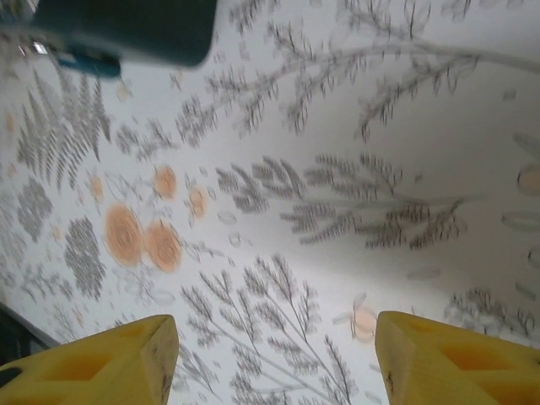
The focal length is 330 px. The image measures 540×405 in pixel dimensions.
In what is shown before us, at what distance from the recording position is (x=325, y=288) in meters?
0.135

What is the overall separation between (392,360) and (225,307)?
0.102 metres

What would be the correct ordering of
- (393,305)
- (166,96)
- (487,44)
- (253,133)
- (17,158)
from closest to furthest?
(487,44), (393,305), (253,133), (166,96), (17,158)

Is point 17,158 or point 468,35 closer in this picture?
point 468,35

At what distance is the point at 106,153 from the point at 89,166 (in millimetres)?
25

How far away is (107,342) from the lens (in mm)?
74

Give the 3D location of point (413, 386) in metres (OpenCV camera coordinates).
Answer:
(0.031, 0.041, 0.072)

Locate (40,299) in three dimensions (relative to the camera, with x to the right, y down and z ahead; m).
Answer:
(-0.216, 0.091, 0.303)

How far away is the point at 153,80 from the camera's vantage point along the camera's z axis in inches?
7.18

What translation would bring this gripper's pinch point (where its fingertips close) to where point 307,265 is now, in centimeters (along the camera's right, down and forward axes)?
(1.4, -0.9, 4.6)

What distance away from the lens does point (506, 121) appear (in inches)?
3.79

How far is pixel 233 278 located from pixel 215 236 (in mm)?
23

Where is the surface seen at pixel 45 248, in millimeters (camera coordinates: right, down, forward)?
(-199, 40, 285)

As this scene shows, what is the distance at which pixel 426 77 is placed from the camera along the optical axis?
4.21 inches

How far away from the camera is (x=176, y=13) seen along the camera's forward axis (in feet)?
0.449

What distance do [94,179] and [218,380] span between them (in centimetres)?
15.6

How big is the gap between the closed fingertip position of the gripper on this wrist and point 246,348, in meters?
0.080

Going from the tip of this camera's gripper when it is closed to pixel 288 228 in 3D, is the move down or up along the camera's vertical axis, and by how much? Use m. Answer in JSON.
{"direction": "up", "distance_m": 0.024}

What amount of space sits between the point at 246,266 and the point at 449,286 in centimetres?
8.6

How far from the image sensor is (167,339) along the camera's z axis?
0.086 metres

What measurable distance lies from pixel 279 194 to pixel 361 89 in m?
0.053

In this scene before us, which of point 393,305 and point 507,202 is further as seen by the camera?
point 393,305

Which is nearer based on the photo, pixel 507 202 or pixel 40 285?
pixel 507 202

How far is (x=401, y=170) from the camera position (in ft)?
0.374

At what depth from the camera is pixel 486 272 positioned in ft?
0.337

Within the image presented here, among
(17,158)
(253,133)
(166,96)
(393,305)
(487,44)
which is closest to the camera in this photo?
(487,44)

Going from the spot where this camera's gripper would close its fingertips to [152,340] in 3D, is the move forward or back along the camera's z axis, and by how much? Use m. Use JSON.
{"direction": "back", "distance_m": 0.017}
